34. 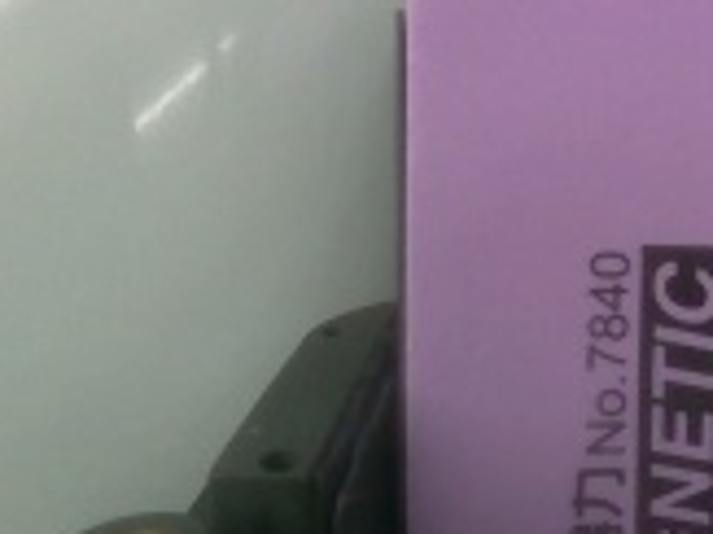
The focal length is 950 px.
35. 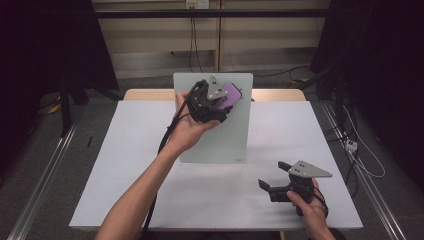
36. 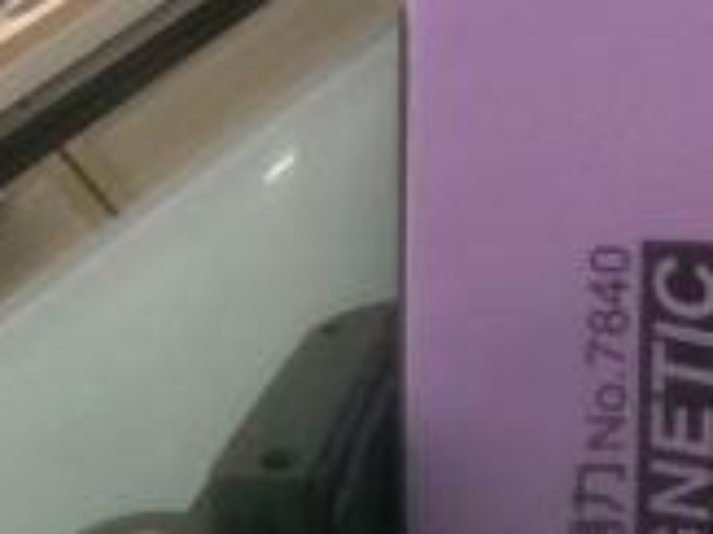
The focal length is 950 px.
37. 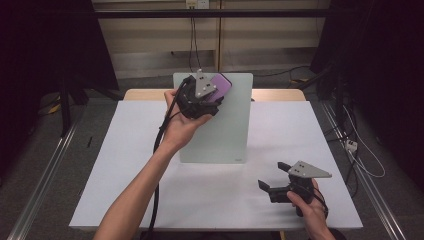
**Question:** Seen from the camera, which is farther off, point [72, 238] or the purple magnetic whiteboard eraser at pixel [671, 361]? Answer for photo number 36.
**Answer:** point [72, 238]

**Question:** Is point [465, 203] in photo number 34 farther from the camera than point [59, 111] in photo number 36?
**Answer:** no

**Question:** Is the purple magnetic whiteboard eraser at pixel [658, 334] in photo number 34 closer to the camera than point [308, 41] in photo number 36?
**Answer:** yes

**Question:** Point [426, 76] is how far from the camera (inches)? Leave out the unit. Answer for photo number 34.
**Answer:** 3.1

